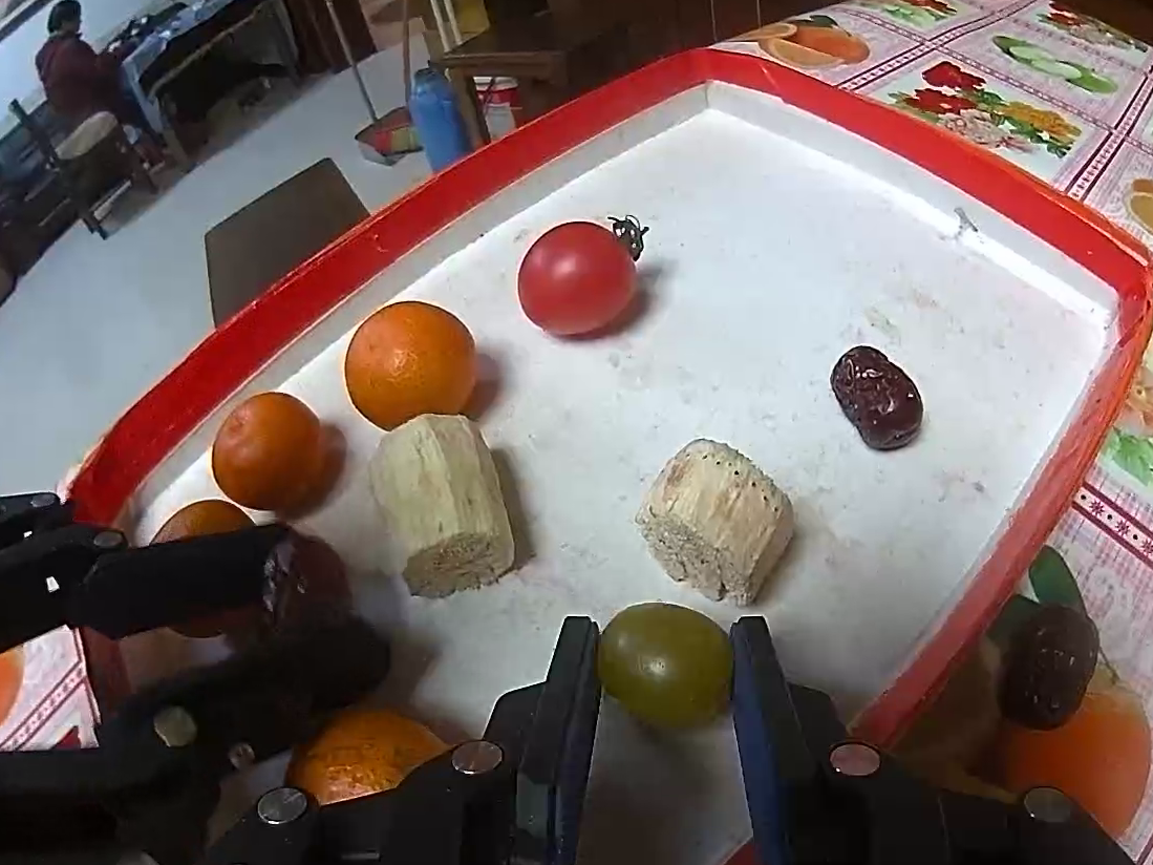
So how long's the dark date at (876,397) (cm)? 2.7 cm
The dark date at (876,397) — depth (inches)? 5.7 in
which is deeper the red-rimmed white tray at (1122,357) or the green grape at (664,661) the red-rimmed white tray
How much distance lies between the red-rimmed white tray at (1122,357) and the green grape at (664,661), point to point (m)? 0.138 m
